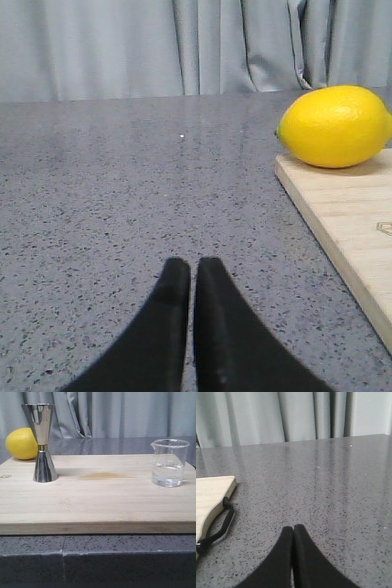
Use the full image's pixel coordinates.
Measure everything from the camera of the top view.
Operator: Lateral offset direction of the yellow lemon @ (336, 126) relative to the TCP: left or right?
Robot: That's right.
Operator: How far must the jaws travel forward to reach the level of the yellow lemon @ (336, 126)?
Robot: Approximately 0.228 meters.
